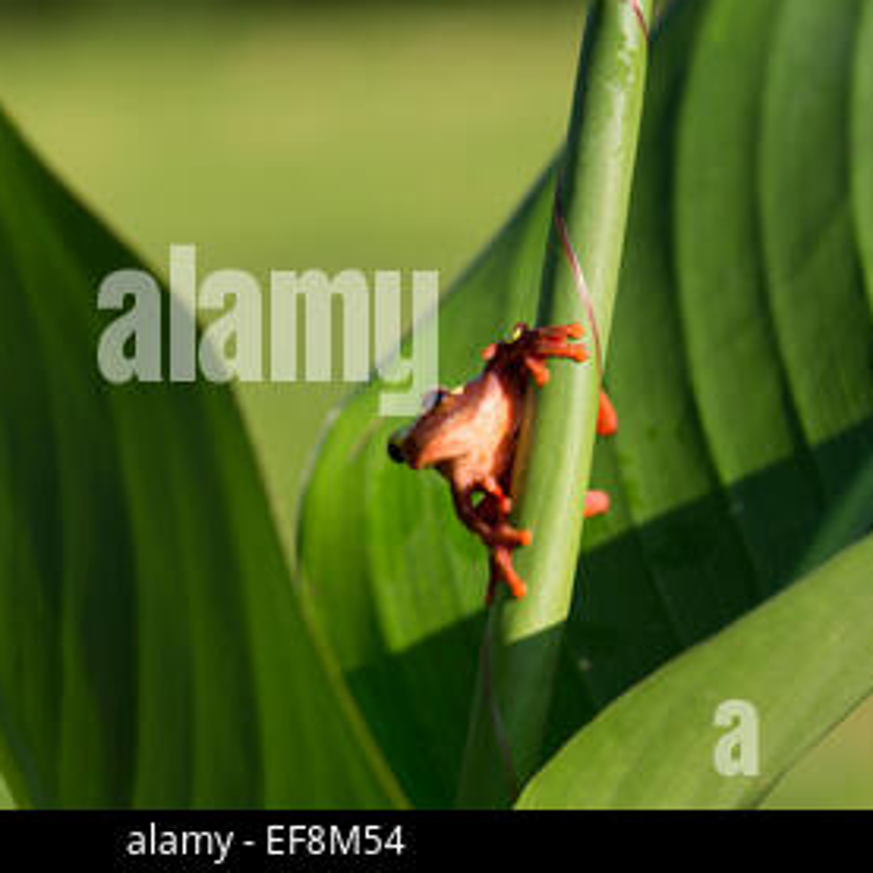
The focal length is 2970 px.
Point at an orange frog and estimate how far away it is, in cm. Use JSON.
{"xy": [493, 442], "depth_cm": 29.0}
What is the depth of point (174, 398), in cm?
29.3
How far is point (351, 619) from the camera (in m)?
0.372
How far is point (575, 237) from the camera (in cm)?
28.7
